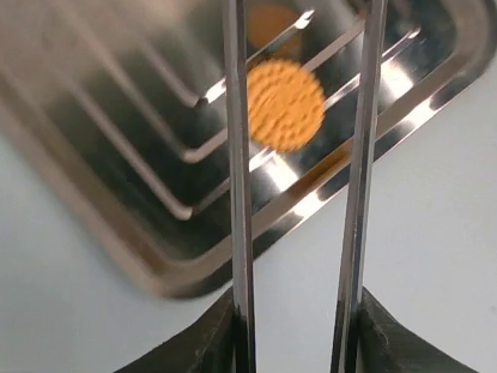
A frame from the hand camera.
Query: How far does the camera sit from the orange cookie at pixel (288, 101) (inches)?
Result: The depth is 10.0 in.
Query: Edge to edge, how wide is the orange cookie at pixel (288, 101) (inches)?
Result: Roughly 1.6 in.
Query: Please report the distance between the lens and the silver tray at pixel (90, 50). Answer in inches.
Result: It's about 9.9 in away.
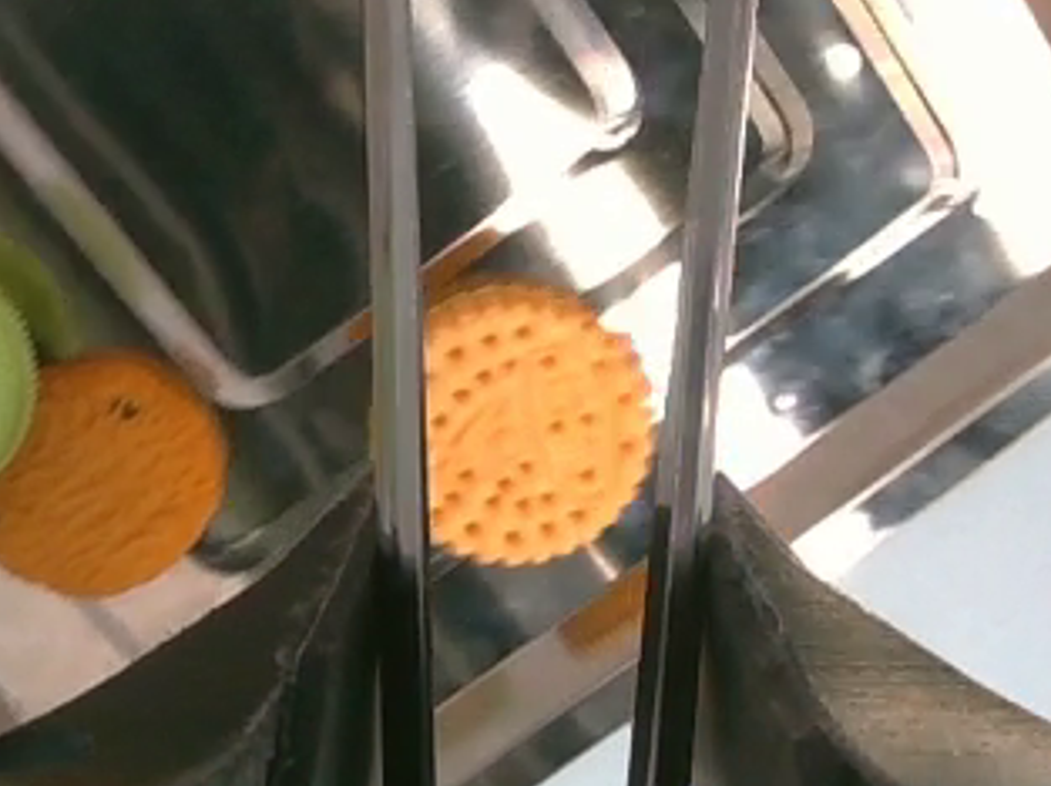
Query: How far does the camera sit from the darker orange cookie at pixel (105, 498) (inches)?
Result: The depth is 8.8 in.
Query: Edge to edge, how wide is the darker orange cookie at pixel (105, 498) (inches)?
Result: Roughly 1.3 in.
